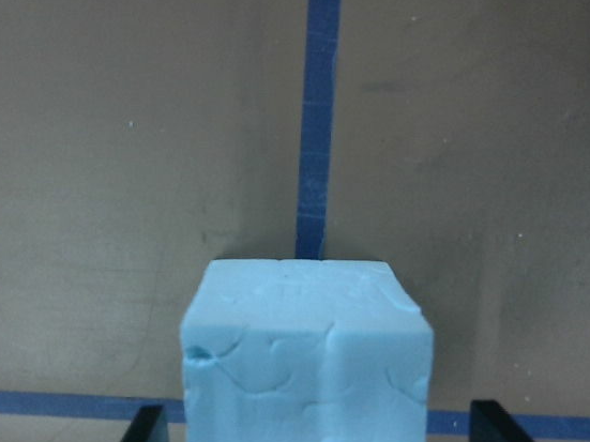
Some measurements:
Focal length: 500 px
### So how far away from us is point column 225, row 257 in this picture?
0.172 m

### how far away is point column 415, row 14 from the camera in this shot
0.157 m

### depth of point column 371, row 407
0.119 m

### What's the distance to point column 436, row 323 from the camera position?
0.178 m

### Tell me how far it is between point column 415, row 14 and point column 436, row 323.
0.104 m

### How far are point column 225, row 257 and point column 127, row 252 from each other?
0.034 m

